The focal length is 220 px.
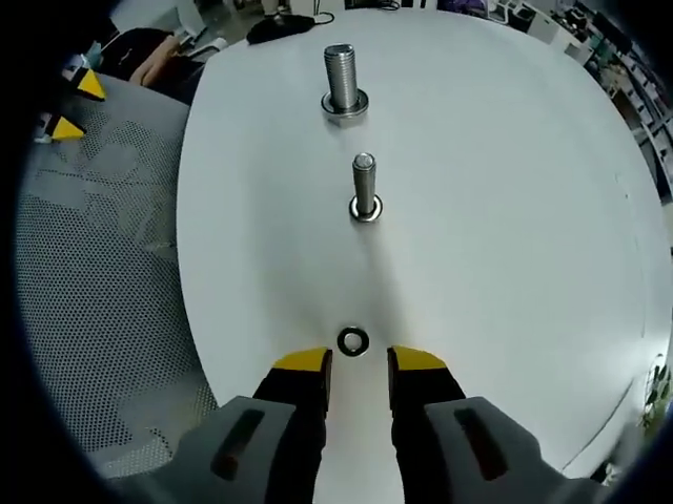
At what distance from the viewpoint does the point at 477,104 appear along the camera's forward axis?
0.518 feet

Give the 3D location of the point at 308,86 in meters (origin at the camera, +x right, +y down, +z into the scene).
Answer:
(-0.041, -0.163, 0.171)

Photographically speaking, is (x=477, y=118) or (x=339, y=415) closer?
(x=339, y=415)

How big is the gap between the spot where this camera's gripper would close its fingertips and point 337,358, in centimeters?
2.3

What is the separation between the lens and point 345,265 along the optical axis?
13.8 centimetres

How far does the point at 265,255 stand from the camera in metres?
0.143

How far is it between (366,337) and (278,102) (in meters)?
0.215

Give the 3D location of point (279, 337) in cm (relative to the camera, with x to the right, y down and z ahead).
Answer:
(-4.7, 5.6, 13.3)

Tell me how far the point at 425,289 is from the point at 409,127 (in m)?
0.125

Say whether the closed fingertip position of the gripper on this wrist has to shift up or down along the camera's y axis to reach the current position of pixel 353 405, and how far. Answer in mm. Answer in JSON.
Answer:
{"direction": "down", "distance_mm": 47}

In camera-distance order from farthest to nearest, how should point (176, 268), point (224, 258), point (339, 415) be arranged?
1. point (176, 268)
2. point (224, 258)
3. point (339, 415)

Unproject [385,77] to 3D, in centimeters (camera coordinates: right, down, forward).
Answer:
(3.4, -17.4, 16.8)

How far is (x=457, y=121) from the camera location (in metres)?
0.154

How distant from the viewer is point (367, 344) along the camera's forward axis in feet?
0.420

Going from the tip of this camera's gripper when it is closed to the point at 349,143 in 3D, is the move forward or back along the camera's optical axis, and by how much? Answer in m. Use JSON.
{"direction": "forward", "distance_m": 0.026}

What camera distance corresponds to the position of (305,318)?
0.134 metres

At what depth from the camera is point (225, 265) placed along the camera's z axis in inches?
5.66

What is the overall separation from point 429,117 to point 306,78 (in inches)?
5.17

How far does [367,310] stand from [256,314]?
0.244ft

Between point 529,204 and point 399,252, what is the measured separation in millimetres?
125

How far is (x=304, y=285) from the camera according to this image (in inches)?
5.43

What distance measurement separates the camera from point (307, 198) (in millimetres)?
148

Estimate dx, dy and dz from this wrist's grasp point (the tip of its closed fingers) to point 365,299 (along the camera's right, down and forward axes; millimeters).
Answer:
(-2, -26, 7)

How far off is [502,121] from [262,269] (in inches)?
9.96

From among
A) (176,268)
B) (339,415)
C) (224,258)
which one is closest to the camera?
(339,415)

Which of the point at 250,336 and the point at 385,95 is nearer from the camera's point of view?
the point at 250,336
